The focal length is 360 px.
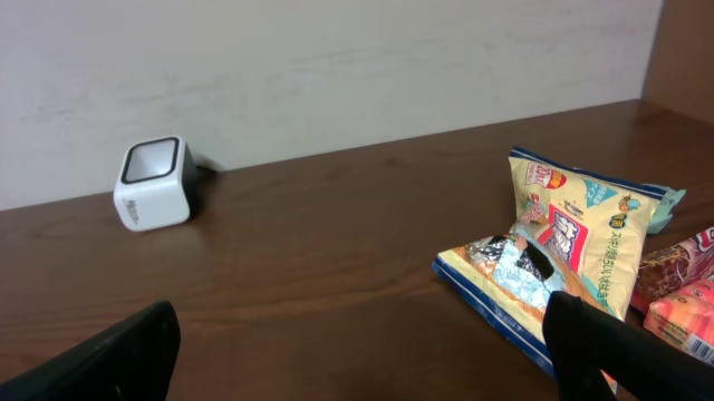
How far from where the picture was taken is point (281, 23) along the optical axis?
50.1 centimetres

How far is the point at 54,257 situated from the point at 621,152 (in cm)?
74.0

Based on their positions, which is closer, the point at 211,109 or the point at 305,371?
the point at 305,371

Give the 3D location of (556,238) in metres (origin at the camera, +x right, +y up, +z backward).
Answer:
(0.170, -0.034, -0.303)

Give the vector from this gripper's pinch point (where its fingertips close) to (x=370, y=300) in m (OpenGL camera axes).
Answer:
(0.015, -0.054, -0.221)

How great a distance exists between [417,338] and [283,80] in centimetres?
41.5

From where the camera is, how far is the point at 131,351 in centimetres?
7.4

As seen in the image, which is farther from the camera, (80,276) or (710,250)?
(80,276)

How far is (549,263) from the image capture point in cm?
25.0

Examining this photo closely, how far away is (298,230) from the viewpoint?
0.42m

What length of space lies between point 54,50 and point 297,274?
47.3 cm

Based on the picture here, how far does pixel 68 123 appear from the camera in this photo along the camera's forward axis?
1.778 ft

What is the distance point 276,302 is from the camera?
331 millimetres

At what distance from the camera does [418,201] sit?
0.43 meters

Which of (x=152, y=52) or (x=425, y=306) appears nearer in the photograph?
(x=425, y=306)

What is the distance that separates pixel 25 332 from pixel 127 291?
0.305 ft

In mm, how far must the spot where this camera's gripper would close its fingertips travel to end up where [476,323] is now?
219

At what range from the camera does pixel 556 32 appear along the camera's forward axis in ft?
1.76

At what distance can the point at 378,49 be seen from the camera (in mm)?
528

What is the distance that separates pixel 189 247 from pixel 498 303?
346 millimetres

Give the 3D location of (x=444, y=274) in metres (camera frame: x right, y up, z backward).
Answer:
(0.069, -0.058, -0.275)

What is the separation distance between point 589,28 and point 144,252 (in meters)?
0.69

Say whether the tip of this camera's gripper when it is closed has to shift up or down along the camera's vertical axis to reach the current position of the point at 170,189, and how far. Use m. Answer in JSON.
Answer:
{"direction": "up", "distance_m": 0.046}

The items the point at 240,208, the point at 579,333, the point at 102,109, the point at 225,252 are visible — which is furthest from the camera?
the point at 102,109

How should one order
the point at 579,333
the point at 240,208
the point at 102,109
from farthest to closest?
the point at 102,109
the point at 240,208
the point at 579,333

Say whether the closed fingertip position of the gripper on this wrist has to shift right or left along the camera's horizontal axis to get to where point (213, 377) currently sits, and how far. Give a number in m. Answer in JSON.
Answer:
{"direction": "left", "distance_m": 0.107}

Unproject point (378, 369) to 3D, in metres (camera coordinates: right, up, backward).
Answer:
(0.018, -0.123, -0.260)
